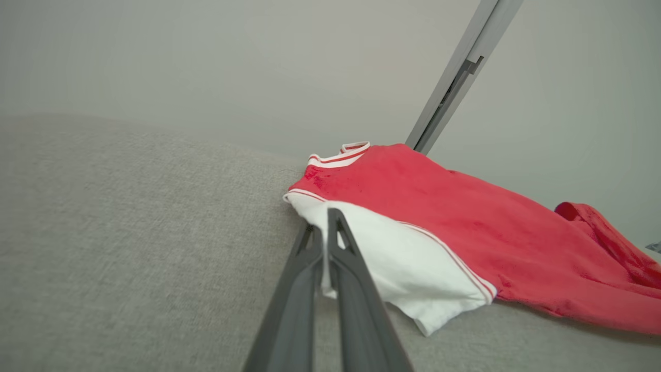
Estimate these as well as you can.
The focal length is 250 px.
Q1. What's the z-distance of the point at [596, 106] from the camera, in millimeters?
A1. approx. 539 millimeters

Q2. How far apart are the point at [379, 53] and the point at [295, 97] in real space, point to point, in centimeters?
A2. approx. 18.9 centimeters

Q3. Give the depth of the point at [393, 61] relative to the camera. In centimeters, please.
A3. approx. 49.3 centimeters

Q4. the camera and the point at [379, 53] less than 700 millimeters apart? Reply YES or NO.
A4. YES

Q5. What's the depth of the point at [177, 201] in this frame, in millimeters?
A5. approx. 181 millimeters

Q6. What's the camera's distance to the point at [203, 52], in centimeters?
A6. approx. 47.6 centimeters

